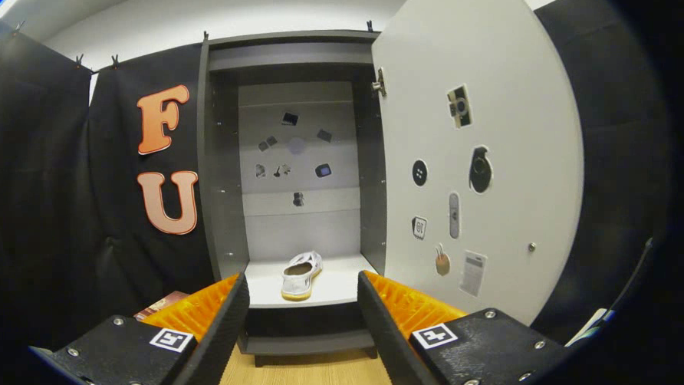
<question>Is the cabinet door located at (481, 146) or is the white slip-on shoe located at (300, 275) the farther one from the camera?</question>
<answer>The white slip-on shoe</answer>
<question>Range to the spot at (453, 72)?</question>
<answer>228 mm</answer>
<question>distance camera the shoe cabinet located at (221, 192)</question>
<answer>479 mm</answer>
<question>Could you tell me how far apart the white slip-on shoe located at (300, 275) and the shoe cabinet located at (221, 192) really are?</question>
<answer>261 mm</answer>
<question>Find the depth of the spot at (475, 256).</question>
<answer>236 mm</answer>
